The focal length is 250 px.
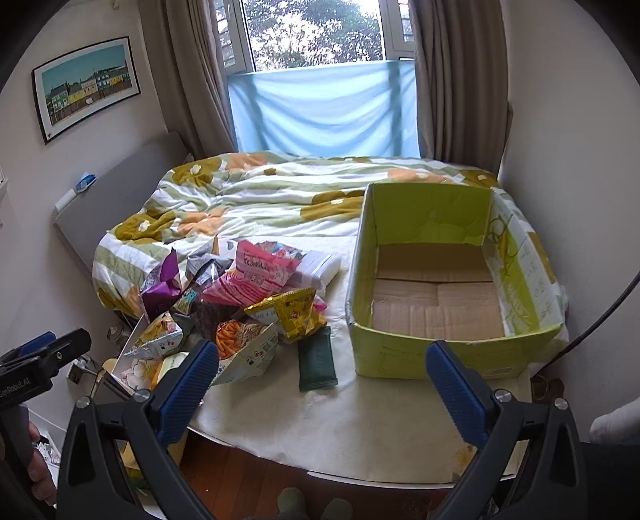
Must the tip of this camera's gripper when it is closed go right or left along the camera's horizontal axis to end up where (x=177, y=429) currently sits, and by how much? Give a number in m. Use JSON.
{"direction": "left", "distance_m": 0.054}

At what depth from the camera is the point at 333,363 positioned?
12.49 inches

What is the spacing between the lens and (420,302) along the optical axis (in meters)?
0.355

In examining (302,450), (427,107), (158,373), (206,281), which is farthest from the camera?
(427,107)

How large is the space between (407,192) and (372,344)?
0.290 m

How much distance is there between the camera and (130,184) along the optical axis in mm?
993

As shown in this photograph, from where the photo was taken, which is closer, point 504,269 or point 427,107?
point 504,269

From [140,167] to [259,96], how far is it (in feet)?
2.807

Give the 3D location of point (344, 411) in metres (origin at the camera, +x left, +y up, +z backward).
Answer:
(-0.031, -0.176, -0.276)

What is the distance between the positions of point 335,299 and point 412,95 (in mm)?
1383

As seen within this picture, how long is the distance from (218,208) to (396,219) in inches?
35.51

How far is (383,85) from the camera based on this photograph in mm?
1085

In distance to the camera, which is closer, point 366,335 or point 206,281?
point 366,335

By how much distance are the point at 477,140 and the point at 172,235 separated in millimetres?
1667

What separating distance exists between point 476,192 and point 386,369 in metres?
0.340

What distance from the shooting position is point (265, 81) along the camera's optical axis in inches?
45.74

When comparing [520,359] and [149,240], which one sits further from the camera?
[149,240]

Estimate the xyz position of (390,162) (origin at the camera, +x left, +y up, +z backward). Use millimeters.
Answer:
(-357, 569, -1133)

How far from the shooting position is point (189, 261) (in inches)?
16.25

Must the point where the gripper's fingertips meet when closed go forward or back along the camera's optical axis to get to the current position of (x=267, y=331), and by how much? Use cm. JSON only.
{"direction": "forward", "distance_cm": 15.5}

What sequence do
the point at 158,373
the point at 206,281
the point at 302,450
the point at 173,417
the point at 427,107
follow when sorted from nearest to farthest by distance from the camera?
the point at 173,417, the point at 302,450, the point at 158,373, the point at 206,281, the point at 427,107

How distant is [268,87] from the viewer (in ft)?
3.906

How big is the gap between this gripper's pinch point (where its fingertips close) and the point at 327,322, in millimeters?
248

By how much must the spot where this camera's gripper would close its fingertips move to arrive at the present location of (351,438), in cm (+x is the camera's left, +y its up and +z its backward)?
(-3.6, -16.4, -11.9)

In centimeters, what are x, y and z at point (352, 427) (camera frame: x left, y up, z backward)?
(-4.0, -19.1, -25.9)

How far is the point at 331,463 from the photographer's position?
22.8 cm

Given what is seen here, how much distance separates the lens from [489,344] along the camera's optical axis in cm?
17.9
